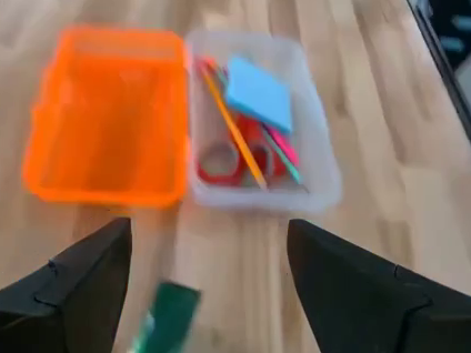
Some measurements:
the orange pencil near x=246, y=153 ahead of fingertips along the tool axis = 22.0 centimeters
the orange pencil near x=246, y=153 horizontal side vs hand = Right
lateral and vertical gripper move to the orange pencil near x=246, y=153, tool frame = Right: 4.6 centimeters; down: 4.0 centimeters
